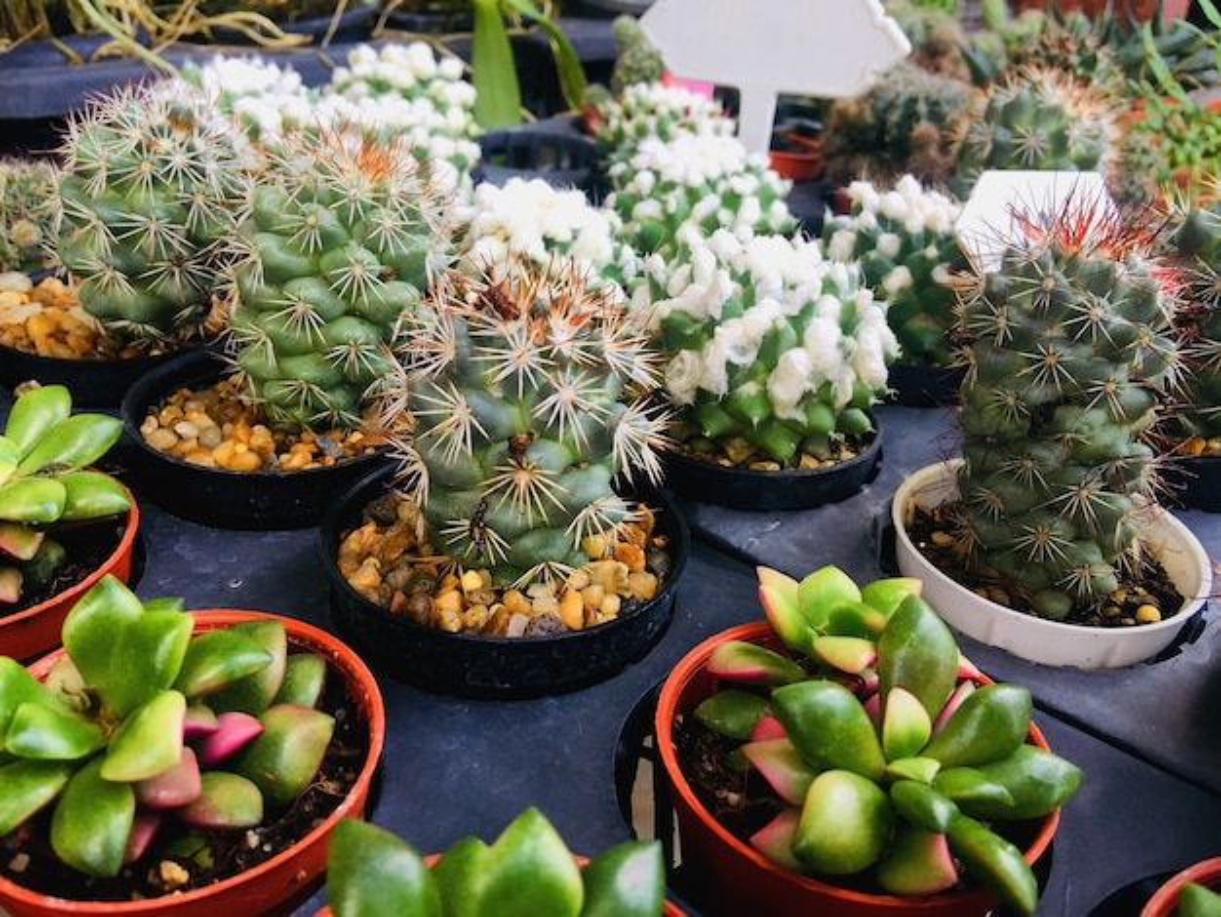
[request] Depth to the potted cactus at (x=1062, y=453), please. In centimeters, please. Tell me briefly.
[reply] The z-distance from the camera to the potted cactus at (x=1062, y=453) is 38.9cm.
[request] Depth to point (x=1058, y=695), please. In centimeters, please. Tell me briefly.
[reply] The z-distance from the camera to point (x=1058, y=695) is 38.8cm.
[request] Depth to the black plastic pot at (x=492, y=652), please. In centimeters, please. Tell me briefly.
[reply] The z-distance from the camera to the black plastic pot at (x=492, y=652) is 36.7cm.
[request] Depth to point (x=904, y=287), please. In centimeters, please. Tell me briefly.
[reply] The z-distance from the camera to point (x=904, y=287) is 52.0cm.
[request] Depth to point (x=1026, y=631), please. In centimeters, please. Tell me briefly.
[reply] The z-distance from the camera to point (x=1026, y=631) is 39.7cm.
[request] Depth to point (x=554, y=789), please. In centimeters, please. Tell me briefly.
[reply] The z-distance from the camera to point (x=554, y=789) is 35.8cm.
